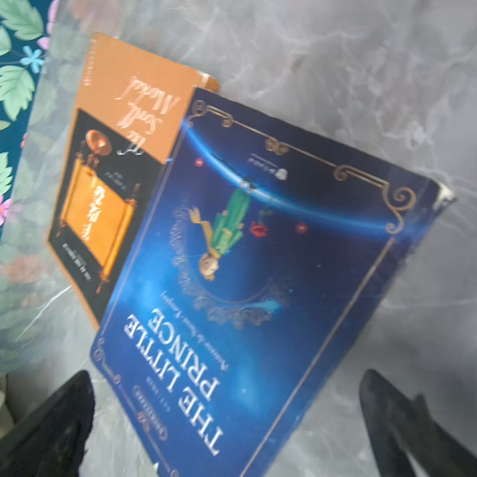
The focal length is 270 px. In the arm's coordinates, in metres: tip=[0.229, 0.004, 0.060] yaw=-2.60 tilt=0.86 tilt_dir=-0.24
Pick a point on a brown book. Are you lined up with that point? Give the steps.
Brown book: pixel (136, 88)
Going straight down, the gripper lands at: (285, 350)
Error right in the image ≈ -0.122 m
Error up in the image ≈ 0.173 m
Image right, in the arm's axes = (cos(yaw), sin(yaw)) = (cos(-2.60), sin(-2.60)) = (-0.857, -0.516)
Image up, in the arm's axes = (-sin(yaw), cos(yaw)) = (0.516, -0.857)
Move = error right * image right + error up * image up = -0.122 * (-0.857, -0.516) + 0.173 * (0.516, -0.857) = (0.194, -0.085) m
New position = tip + move = (0.229, 0.004) + (0.194, -0.085) = (0.423, -0.081) m
Distance to move = sqrt(0.194^2 + (-0.085)^2) = 0.212 m
Lined up (within 0.02 m)? 0.212 >= 0.02, so no
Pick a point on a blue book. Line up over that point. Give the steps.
Blue book: pixel (285, 225)
Going straight down, the gripper lands at: (285, 350)
Error right in the image ≈ 0.001 m
Error up in the image ≈ 0.059 m
Image right, in the arm's axes = (cos(yaw), sin(yaw)) = (cos(-2.60), sin(-2.60)) = (-0.857, -0.516)
Image up, in the arm's axes = (-sin(yaw), cos(yaw)) = (0.516, -0.857)
Move = error right * image right + error up * image up = 0.001 * (-0.857, -0.516) + 0.059 * (0.516, -0.857) = (0.030, -0.051) m
New position = tip + move = (0.229, 0.004) + (0.030, -0.051) = (0.259, -0.047) m
Distance to move = sqrt(0.030^2 + (-0.051)^2) = 0.059 m
Already lined up (within 0.02 m)? 0.059 >= 0.02, so no
